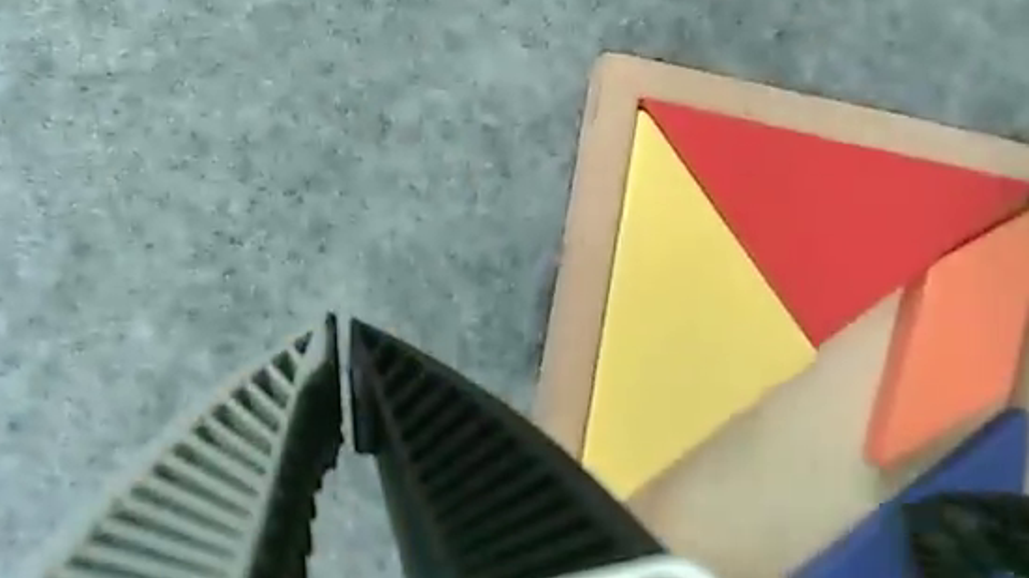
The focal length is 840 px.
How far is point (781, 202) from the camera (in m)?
0.19
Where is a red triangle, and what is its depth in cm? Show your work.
Position in the image: (839, 223)
Opposite edges: (798, 322), (838, 143)
Apparent size = sqrt((838 - 798)^2 + (322 - 143)^2) = 183 px
Real size ≈ 4.3 cm
Depth = focal length * real size / apparent size = 840 * 4.3 / 183 = 19.7 cm
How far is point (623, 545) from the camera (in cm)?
8.4
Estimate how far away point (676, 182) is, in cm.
19.2
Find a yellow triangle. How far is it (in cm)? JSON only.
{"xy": [698, 337], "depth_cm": 18.7}
